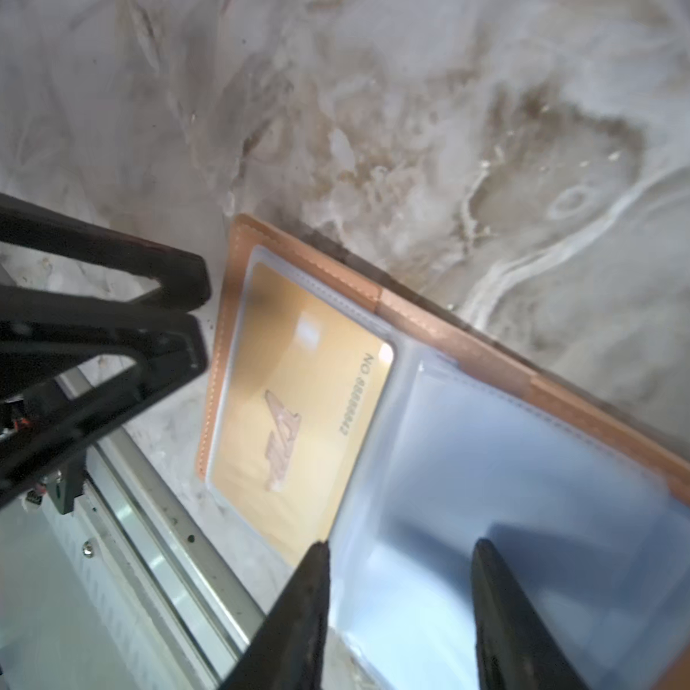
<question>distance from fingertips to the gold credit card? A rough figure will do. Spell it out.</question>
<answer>six centimetres</answer>
